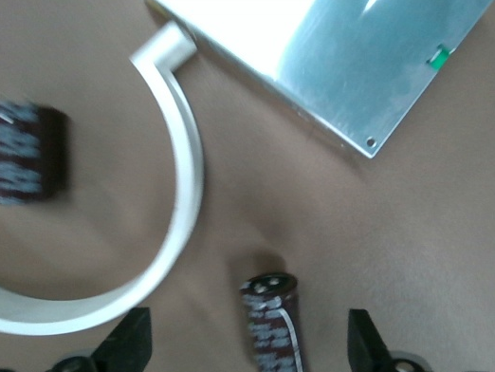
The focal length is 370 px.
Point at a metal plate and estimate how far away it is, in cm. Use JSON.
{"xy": [346, 37], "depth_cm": 14.6}
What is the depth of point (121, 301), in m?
0.180
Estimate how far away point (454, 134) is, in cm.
18.9
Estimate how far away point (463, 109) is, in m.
0.186
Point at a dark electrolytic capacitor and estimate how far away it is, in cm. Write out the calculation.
Pixel: (277, 336)
Endpoints: (253, 342), (301, 335)
Apparent size = sqrt((301 - 253)**2 + (342 - 335)**2) = 49 px
True size ~ 2.4 cm
Depth = focal length * true size / apparent size = 370 * 2.4 / 49 = 18.1 cm
